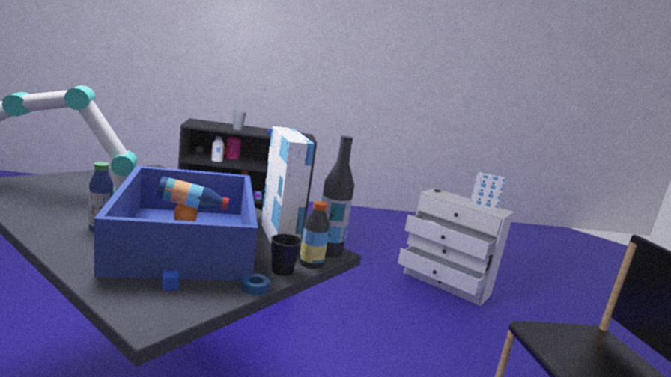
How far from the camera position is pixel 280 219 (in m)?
1.036

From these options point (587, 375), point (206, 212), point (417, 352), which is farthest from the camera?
point (417, 352)

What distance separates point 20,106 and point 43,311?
126.5 cm

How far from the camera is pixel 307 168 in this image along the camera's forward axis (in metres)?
1.020

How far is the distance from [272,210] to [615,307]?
4.538ft

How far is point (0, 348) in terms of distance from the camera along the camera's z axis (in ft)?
5.655

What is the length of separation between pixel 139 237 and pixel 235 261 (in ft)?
0.619

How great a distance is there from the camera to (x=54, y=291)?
84.67 inches

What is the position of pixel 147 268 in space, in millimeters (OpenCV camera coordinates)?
(-370, 158, 854)

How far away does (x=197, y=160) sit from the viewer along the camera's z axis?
87.00 inches

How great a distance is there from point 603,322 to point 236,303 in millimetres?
1514

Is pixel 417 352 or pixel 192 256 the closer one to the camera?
pixel 192 256

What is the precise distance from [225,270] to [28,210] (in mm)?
579

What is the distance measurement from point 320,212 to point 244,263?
0.205 meters

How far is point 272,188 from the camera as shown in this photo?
1.118 m

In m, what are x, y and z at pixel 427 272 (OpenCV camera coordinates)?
(0.574, 0.523, 2.694)

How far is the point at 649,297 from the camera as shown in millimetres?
1505

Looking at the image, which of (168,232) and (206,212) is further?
(206,212)

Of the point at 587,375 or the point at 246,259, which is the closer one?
the point at 246,259

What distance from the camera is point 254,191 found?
2.435m

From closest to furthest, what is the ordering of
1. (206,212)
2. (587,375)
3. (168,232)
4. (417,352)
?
(168,232) < (206,212) < (587,375) < (417,352)

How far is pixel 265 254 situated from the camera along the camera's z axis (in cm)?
104.4

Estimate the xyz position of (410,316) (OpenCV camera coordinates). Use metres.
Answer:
(0.420, 0.719, 2.446)
